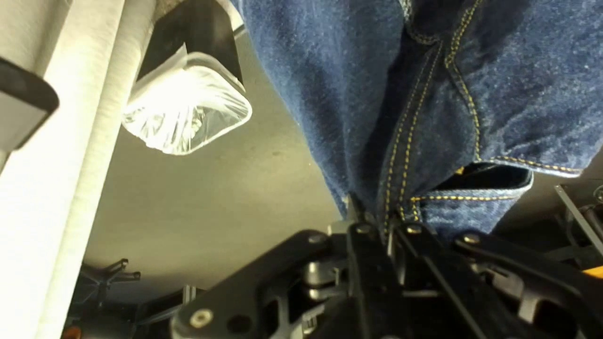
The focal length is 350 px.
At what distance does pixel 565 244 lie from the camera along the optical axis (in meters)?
3.42

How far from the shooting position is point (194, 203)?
104.31 inches

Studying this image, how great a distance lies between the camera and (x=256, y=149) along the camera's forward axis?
219.6 centimetres

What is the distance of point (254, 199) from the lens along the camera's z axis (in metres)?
2.72

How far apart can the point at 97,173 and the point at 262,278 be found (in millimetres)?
794

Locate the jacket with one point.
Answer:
[330, 84]

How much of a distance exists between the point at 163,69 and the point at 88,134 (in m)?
0.47

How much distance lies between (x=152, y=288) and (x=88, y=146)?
385.0cm

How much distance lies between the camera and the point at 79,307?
3.37 meters

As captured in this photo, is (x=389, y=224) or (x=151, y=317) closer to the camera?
(x=389, y=224)

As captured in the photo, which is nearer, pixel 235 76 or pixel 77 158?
pixel 77 158

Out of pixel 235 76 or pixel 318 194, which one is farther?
pixel 318 194

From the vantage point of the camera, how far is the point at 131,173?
2.24 meters

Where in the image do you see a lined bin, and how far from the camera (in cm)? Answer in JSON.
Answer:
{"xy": [188, 100], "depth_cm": 122.3}

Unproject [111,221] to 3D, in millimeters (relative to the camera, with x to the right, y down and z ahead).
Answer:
(-1488, 394, 2700)

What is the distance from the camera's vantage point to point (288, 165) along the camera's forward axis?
2384 mm

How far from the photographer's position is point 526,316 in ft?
0.34

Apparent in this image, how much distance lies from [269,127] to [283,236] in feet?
5.23

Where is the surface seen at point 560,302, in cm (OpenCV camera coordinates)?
(7.1, 3.6, 9.6)
